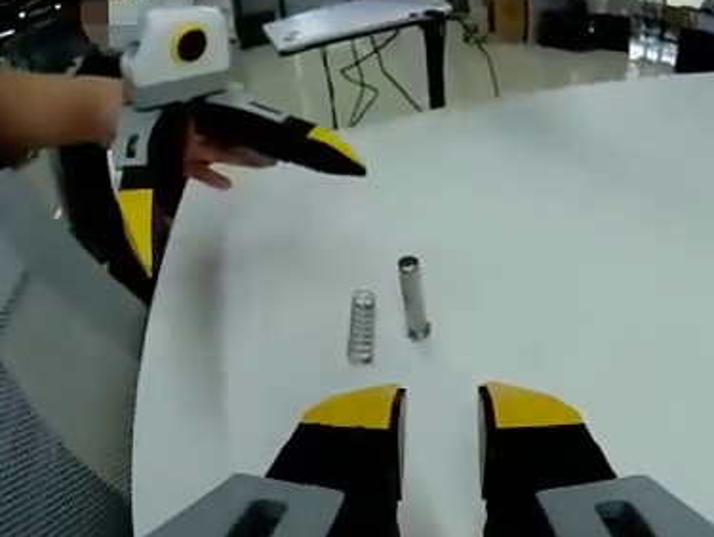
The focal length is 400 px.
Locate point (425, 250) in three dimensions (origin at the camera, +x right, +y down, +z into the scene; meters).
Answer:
(0.054, -0.014, 0.318)

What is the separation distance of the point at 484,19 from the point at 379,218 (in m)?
4.590

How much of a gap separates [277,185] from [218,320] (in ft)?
0.688

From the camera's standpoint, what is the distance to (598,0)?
325.2cm

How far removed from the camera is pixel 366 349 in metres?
0.250

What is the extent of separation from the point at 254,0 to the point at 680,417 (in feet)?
17.276

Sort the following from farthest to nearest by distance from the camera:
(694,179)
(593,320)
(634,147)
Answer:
(634,147) → (694,179) → (593,320)

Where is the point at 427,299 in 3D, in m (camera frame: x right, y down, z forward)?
(0.048, 0.022, 0.277)

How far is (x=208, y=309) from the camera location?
0.309 metres

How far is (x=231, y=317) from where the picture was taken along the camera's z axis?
0.298 metres

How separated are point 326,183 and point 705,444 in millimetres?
413

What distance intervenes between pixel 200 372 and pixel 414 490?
0.161 meters

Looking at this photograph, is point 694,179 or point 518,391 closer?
point 518,391

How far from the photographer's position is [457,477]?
0.176 m

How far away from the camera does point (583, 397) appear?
190mm

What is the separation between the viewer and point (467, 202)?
1.183ft

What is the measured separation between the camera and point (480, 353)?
23.1cm

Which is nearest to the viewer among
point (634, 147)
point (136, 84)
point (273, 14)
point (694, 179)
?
point (136, 84)

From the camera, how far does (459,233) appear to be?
0.327 meters

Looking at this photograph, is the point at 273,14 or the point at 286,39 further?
the point at 273,14

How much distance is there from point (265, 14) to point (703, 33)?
5.024 m

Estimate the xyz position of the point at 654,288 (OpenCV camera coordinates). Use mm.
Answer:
(208, 21, 230)

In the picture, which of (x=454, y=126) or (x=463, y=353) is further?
(x=454, y=126)
